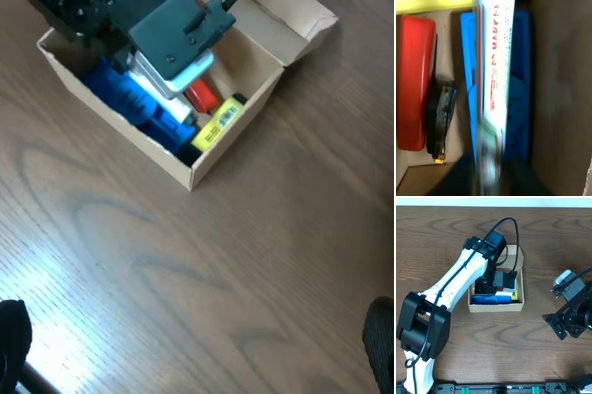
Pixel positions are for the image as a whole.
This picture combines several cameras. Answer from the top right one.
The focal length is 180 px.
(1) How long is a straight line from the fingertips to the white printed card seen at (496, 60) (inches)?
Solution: My estimate: 2.2 inches.
